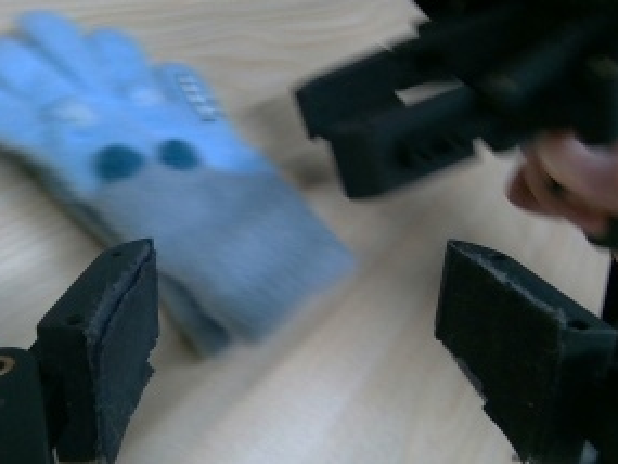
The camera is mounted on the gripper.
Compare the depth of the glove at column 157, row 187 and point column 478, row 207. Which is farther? point column 478, row 207
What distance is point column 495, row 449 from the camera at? 20.3 cm
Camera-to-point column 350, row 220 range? 22.3 cm
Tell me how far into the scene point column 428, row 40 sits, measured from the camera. 18.8 cm
